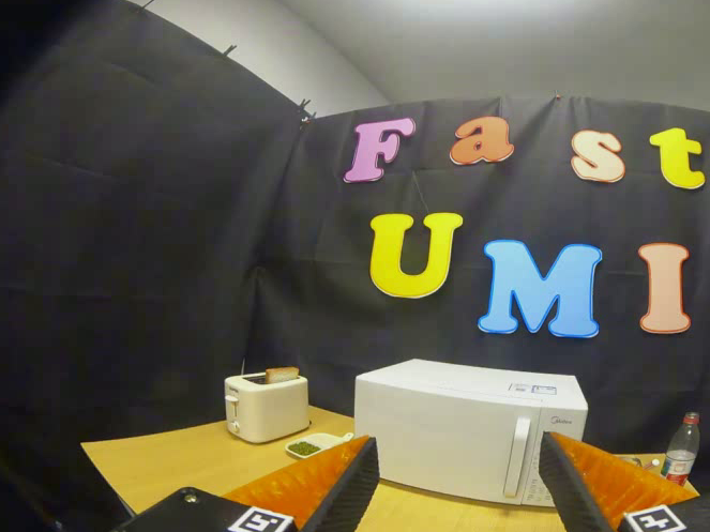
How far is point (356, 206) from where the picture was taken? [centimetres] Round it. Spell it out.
One hundred twenty-nine centimetres.

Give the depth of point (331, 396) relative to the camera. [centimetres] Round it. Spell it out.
One hundred eleven centimetres.

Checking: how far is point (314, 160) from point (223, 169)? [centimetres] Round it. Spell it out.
Forty centimetres.

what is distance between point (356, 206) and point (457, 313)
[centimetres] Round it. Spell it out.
Fifty-nine centimetres.

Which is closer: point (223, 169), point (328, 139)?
Point (223, 169).

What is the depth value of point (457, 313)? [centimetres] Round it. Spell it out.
One hundred centimetres.

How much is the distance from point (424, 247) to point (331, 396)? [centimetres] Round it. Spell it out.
Sixty-five centimetres.

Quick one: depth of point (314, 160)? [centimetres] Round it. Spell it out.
One hundred forty-six centimetres.

